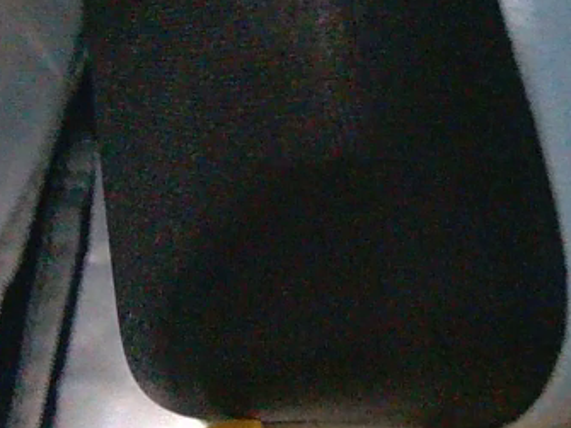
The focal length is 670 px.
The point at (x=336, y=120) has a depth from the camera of 7.3 cm.
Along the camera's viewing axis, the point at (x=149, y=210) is 10.7 cm out.
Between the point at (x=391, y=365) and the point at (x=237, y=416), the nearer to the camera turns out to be the point at (x=391, y=365).
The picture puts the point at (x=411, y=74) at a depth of 6.8 cm.
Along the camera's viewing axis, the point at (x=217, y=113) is 9.2 cm out.
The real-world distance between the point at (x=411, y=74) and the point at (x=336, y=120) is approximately 1.0 cm.
